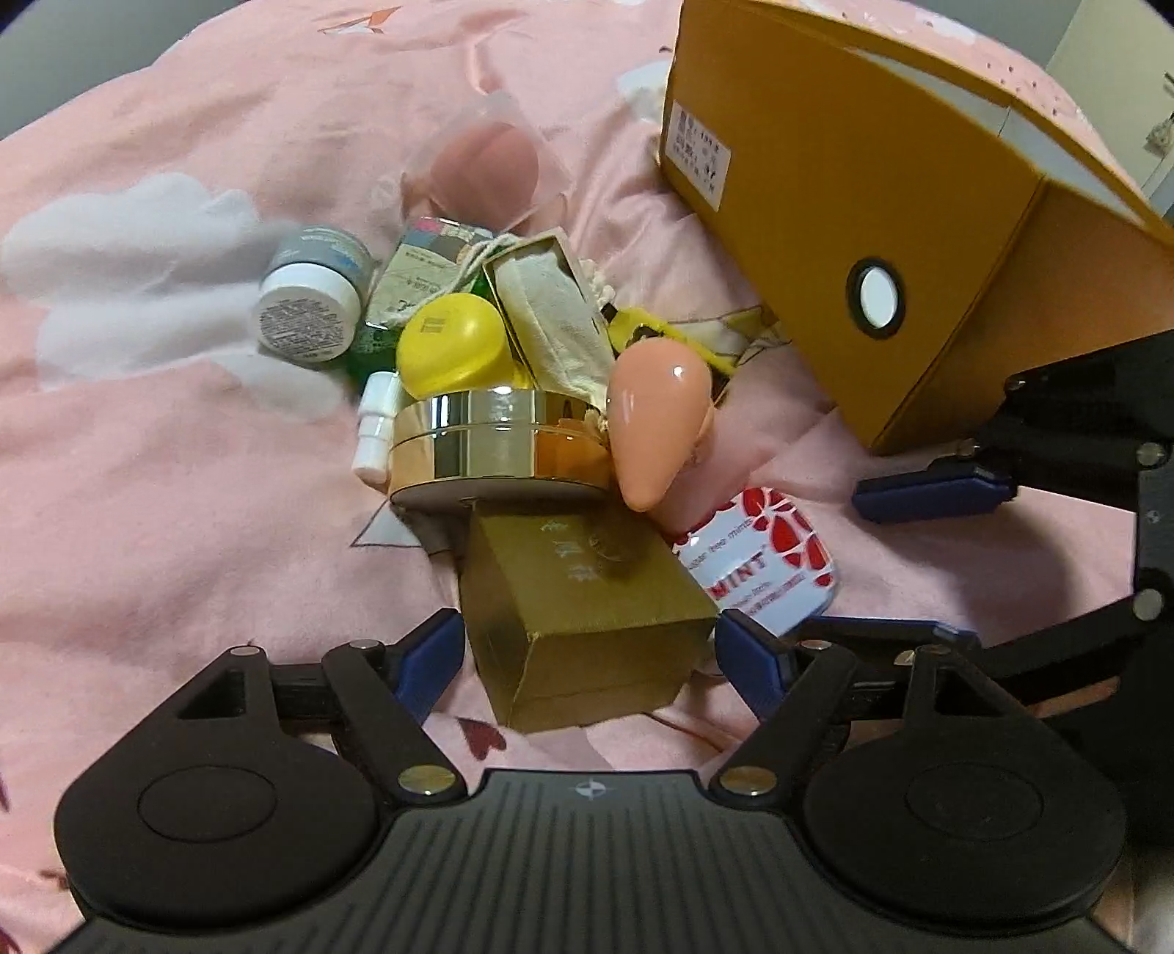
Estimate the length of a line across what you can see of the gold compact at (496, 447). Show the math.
Actual size ~ 3.3 cm
Endpoints: (492, 388), (501, 501)
Apparent size = sqrt((501 - 492)**2 + (501 - 388)**2) = 113 px
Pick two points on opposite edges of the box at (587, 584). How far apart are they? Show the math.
Actual size ~ 6.3 cm
Endpoints: (587, 509), (588, 724)
Apparent size = sqrt((588 - 587)**2 + (724 - 509)**2) = 215 px
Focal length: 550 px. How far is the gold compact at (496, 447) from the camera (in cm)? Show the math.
Distance from the camera = focal length * actual size / apparent size = 550 * 3.3 / 113 = 16.1 cm
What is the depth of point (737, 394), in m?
0.22
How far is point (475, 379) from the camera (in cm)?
16.2
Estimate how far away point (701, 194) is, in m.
0.24
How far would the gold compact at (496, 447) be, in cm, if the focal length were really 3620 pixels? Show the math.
Distance from the camera = focal length * actual size / apparent size = 3620 * 3.3 / 113 = 105.7 cm
